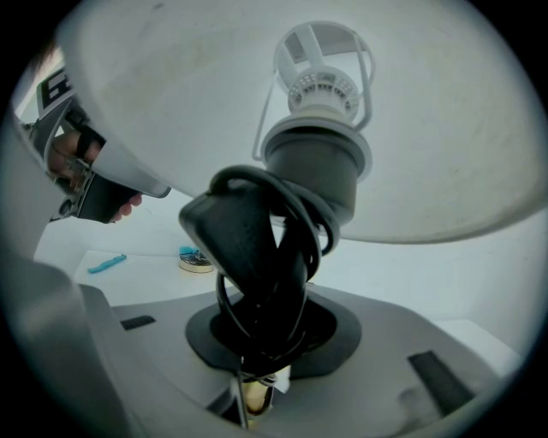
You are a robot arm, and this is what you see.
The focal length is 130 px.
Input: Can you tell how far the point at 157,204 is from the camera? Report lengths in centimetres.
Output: About 42.2 centimetres.
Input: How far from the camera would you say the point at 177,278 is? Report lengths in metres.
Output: About 0.331 metres.
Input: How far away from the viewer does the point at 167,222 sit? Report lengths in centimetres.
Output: About 45.6 centimetres.
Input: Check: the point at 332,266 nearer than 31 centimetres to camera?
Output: No.
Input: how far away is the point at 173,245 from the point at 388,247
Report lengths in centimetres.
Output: About 82.6 centimetres.
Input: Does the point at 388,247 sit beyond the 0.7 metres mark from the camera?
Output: No.
